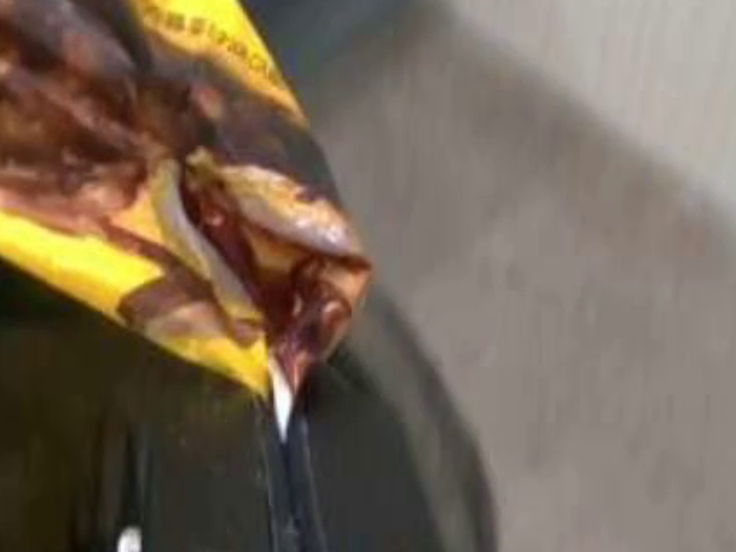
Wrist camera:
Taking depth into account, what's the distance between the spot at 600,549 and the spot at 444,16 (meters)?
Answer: 0.531m
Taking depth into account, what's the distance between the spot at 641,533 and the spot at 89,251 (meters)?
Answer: 0.633m
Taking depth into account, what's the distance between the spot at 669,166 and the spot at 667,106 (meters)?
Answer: 0.049m
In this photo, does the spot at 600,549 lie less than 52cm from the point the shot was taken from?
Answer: no
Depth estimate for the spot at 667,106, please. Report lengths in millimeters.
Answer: 872mm
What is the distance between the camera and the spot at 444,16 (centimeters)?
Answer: 104.1cm
